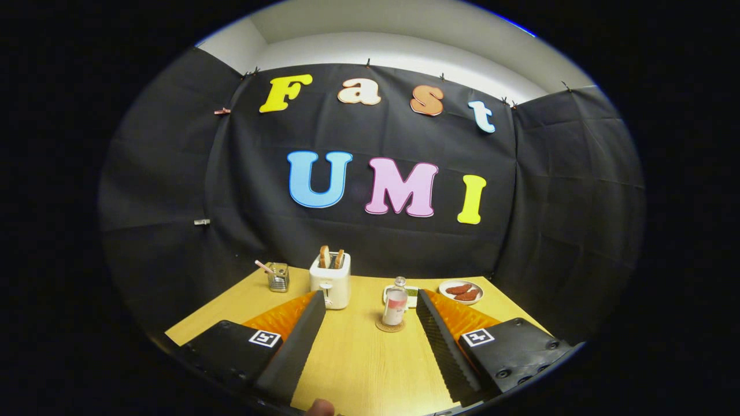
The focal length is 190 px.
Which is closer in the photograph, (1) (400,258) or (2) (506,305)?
(2) (506,305)

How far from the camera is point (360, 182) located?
87.3 cm

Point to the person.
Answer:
(319, 408)

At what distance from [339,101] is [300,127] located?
0.256 metres

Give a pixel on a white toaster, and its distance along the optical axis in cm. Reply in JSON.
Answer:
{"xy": [330, 280], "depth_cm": 51.2}

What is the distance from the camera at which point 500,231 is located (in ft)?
3.265

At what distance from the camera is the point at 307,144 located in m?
0.823

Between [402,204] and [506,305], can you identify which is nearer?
[506,305]

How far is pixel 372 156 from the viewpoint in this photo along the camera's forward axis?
86.8 centimetres

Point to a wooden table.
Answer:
(352, 358)

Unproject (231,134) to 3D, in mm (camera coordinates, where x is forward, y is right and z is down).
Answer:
(728, -791, -518)

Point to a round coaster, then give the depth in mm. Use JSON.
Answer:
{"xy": [390, 326], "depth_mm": 464}

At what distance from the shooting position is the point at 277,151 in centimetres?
80.4

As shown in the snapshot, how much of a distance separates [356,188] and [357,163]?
0.461ft

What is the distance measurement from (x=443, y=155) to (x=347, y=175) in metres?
0.511

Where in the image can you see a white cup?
(409, 295)

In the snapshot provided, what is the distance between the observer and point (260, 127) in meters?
0.769

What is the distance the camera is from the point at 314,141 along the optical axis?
826 mm

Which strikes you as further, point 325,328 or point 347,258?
point 347,258

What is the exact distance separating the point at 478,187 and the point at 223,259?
148.7 cm

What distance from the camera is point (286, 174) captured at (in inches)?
32.38

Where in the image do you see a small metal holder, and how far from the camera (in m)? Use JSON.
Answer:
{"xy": [278, 277], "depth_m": 0.594}

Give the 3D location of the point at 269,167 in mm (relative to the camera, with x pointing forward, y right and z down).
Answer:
(804, -514, -270)
